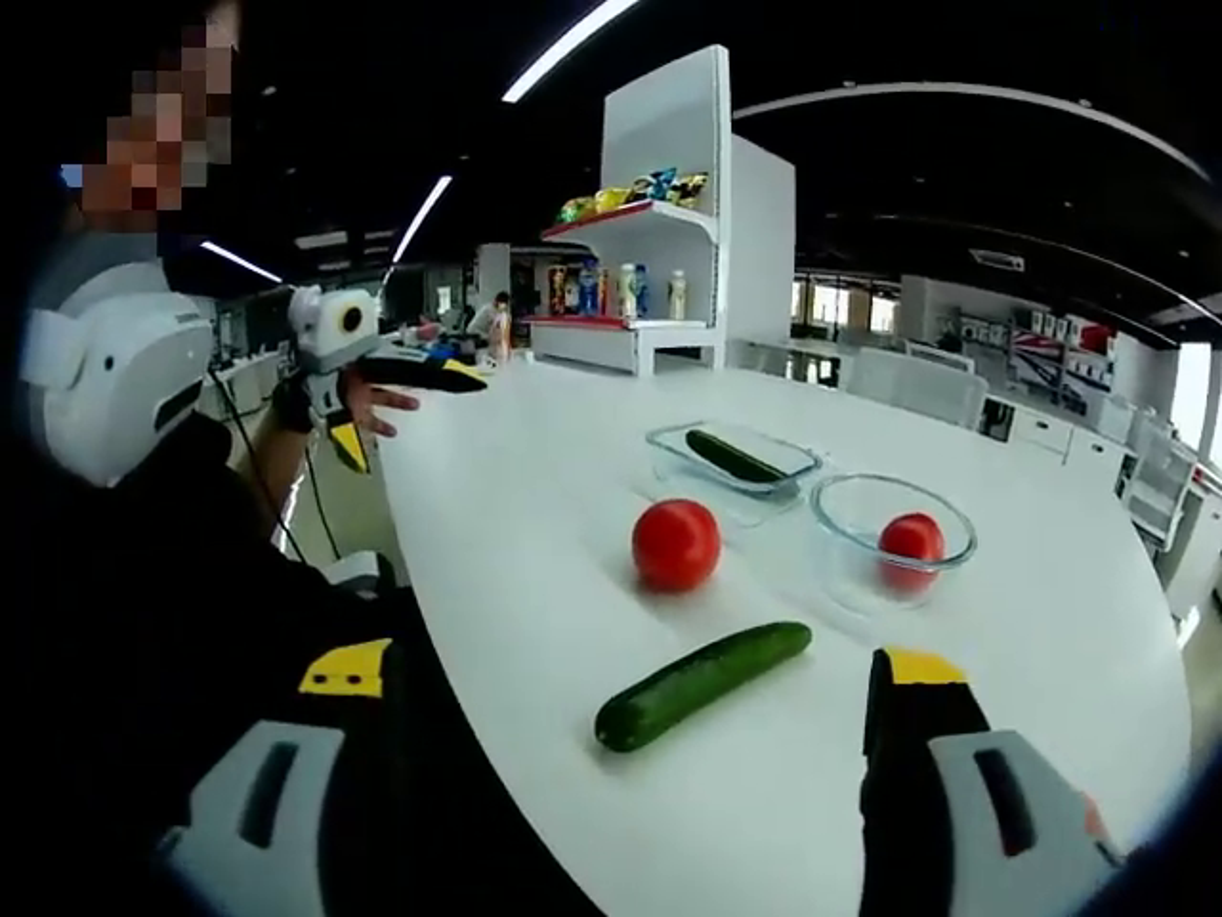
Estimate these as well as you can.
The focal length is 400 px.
- In a depth map coloured red for near and blue for far, would the loose dark green cucumber be bluer than the loose red tomato seen at (678, 545)?
- no
- Using a heat-style depth colormap where near is light and far is dark, would the loose red tomato seen at (678, 545) or the loose dark green cucumber be the darker patch? Answer the loose red tomato seen at (678, 545) or the loose dark green cucumber.
- the loose red tomato
- If the photo were a map with north at the top, would the loose red tomato seen at (678, 545) be south of the loose dark green cucumber?
- no
- If a waterline drawn on the image rose steadily from its bottom edge, which of the loose red tomato seen at (678, 545) or the loose dark green cucumber would it reach first?
- the loose dark green cucumber
